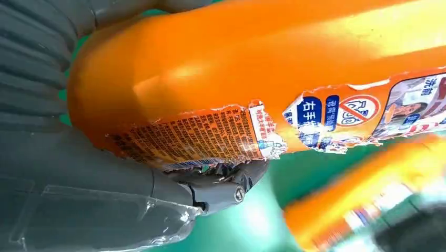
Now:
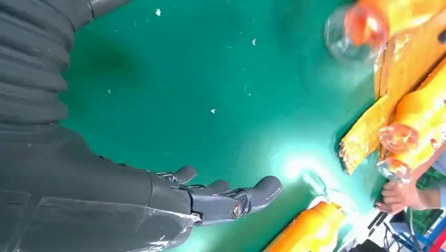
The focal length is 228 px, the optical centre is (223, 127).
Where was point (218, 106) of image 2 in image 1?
out of view
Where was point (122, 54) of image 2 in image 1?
out of view
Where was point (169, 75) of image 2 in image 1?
out of view
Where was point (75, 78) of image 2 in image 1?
out of view
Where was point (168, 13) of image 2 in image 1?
out of view
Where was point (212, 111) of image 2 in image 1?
out of view
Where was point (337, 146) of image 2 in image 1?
out of view
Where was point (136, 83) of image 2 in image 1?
out of view
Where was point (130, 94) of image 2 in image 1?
out of view
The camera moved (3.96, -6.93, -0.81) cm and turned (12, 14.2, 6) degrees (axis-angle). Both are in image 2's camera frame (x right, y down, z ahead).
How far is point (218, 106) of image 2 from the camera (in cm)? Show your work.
In image 1: out of view, so can't triangulate
Depth by eye ≈ 23.2 cm
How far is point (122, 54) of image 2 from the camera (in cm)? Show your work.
In image 1: out of view, so can't triangulate
Depth by eye ≈ 16.7 cm
